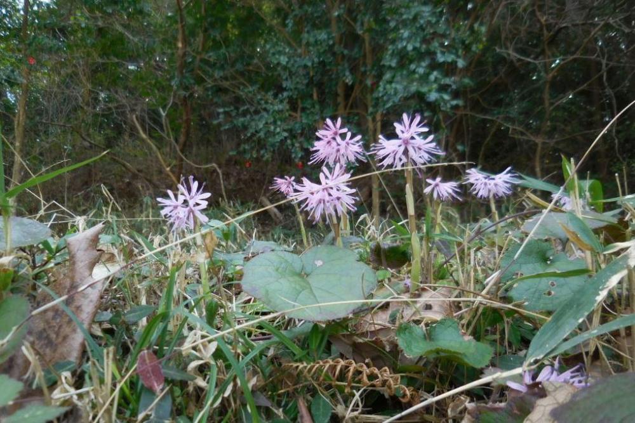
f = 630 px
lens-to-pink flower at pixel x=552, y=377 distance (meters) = 0.293
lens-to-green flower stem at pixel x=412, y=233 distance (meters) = 0.360
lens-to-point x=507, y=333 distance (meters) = 0.347
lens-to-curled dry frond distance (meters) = 0.317
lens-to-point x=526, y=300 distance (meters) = 0.330
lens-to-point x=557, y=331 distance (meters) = 0.269
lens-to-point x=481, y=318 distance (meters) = 0.346
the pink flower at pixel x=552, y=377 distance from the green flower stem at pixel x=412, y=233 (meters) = 0.108
